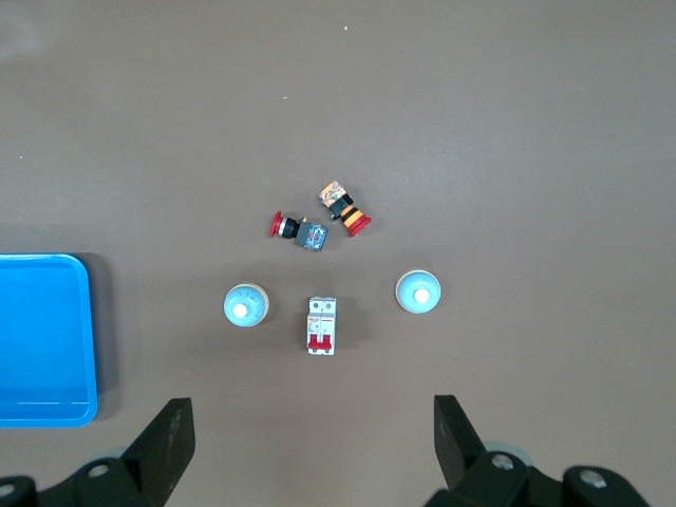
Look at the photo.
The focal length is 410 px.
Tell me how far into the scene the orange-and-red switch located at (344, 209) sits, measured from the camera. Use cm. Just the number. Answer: 57.2
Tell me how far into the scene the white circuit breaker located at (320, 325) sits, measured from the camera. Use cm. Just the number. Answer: 54.7
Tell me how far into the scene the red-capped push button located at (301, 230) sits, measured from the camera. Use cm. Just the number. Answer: 57.1
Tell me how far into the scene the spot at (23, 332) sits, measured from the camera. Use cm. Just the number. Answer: 62.6
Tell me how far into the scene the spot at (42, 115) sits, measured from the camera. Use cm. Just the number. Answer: 59.7
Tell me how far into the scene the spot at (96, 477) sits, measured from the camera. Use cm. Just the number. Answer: 10.0
